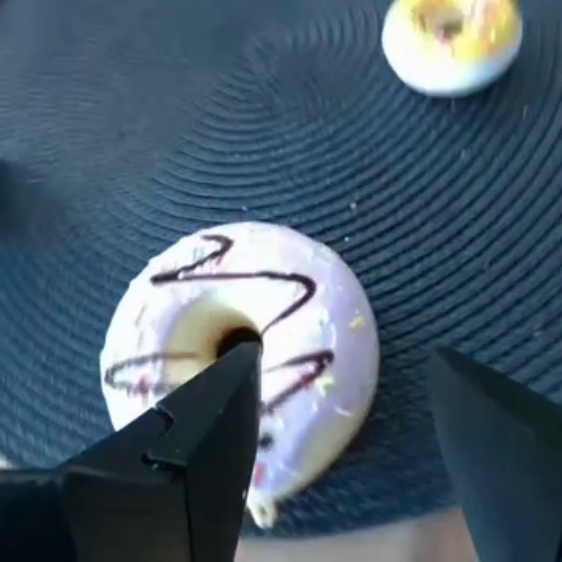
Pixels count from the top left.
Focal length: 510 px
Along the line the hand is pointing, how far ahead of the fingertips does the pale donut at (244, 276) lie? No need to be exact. 0.04 m.
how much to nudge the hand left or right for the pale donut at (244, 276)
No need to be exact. 0.03 m left.
